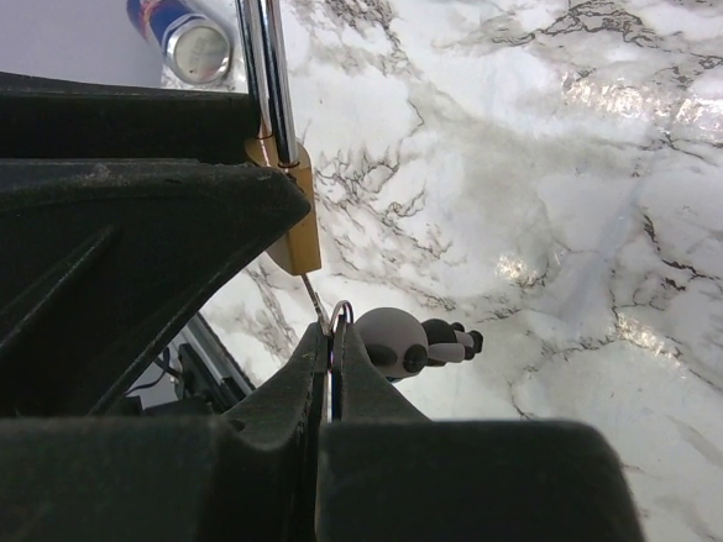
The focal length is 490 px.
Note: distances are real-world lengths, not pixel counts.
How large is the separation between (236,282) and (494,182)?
0.893ft

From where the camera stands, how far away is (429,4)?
24.0 cm

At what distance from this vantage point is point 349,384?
95 mm

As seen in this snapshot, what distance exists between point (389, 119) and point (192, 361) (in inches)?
13.73

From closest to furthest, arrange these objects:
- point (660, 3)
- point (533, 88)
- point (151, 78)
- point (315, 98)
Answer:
point (660, 3)
point (533, 88)
point (315, 98)
point (151, 78)

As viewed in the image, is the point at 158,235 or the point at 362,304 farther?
the point at 362,304

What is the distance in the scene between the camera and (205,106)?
0.353ft

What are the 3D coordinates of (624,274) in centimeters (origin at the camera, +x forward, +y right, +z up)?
(18.0, 9.7, -0.1)

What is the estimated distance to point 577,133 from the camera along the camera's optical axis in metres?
0.189

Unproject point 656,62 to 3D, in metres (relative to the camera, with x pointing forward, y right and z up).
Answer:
(0.167, 0.102, 0.072)

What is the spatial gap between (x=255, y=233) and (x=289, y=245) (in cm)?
1.7

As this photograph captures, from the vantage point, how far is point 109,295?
0.099 meters

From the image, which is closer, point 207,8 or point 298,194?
point 298,194

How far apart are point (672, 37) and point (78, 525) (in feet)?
0.668

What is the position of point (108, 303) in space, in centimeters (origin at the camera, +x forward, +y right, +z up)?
(9.9, -5.3, -0.7)

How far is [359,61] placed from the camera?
0.926 feet

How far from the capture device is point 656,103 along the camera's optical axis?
167mm

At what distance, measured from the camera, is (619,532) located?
2.9cm

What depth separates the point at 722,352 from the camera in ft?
0.520

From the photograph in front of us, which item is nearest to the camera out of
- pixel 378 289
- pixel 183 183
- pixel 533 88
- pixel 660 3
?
pixel 183 183

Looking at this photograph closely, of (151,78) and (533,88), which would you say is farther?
(151,78)

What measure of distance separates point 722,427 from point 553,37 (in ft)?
0.509

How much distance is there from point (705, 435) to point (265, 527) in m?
0.170
